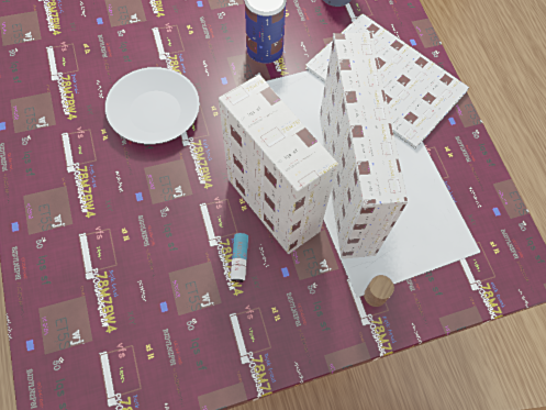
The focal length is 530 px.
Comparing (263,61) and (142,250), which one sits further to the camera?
(263,61)

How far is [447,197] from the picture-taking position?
84.0 cm

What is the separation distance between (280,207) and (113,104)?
366 millimetres

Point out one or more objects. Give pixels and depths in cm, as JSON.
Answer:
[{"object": "cylinder", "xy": [379, 290], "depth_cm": 72.6}, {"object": "box", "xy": [276, 163], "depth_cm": 61.4}, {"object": "battery", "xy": [240, 257], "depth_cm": 77.1}, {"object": "plate", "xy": [152, 104], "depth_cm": 89.7}]

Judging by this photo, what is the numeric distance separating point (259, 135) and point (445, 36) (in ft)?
5.197

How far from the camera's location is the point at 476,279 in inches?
30.86

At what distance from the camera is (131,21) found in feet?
3.202

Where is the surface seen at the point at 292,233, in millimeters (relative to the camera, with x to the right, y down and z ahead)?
(28, 39, 722)

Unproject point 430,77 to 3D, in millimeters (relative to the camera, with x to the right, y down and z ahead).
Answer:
(281, -228, 928)

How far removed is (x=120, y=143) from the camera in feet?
2.854

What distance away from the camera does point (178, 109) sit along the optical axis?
895 mm

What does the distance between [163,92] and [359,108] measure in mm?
384

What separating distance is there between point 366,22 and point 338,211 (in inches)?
16.06

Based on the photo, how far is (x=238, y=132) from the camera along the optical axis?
2.163 feet

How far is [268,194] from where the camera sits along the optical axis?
702mm

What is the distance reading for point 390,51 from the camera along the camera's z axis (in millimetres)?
951
